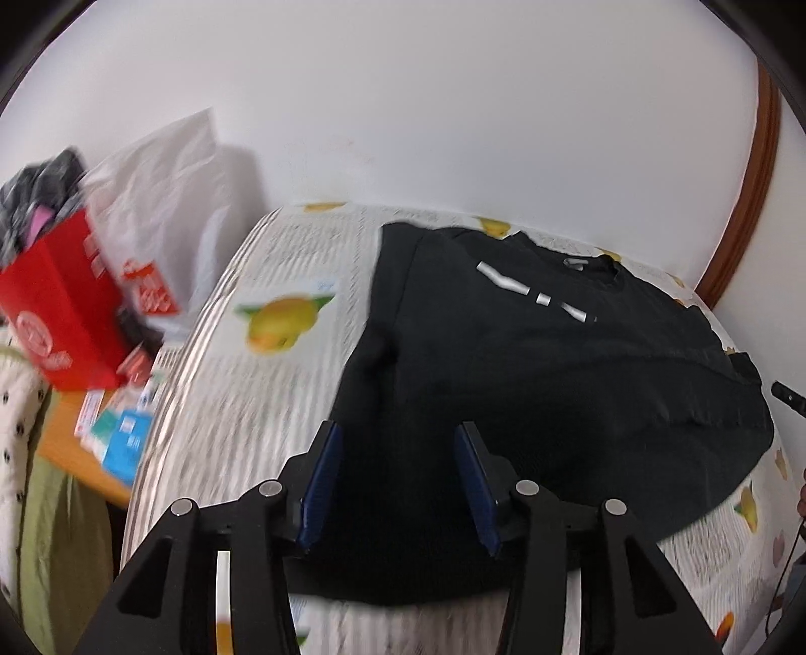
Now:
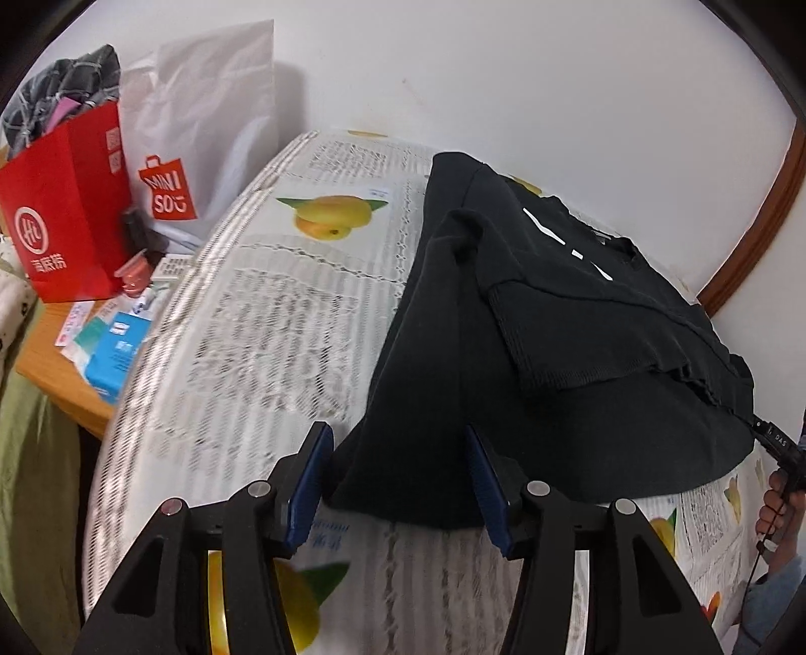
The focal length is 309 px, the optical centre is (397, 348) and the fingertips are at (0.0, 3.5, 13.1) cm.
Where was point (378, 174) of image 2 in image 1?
[329, 257]
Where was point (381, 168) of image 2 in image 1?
[336, 246]
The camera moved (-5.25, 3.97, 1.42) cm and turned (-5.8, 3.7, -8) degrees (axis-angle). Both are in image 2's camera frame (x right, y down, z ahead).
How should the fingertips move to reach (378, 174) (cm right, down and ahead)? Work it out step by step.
Match in image 1: (329, 257)
Lens distortion: noticeable, but triangulation still works here
With the camera's turn undone = (329, 257) rotated by (5.8, -3.7, 8) degrees = (321, 210)
Disparity in x = 321 − 378 = -57 px
Pixels from centre = 321 − 397 = -76 px
Depth = (focal length × move right − pixels from centre × move ahead) ÷ disparity = (309 × (-5.25) − (-76) × 1.42) ÷ (-57) = (-1622.25 − (-107.92)) ÷ (-57) = -1514.33 ÷ (-57) = 26.6 cm
Right of the camera ≈ -1.9 cm
Down from the camera ≈ -17.0 cm
Offset = (right, down, depth) − fingertips = (-1.9, -17.0, 26.6) − (0.0, 3.5, 13.1) = (-1.9, -20.5, 13.5) cm
Would the fingertips close on that exact spot? no
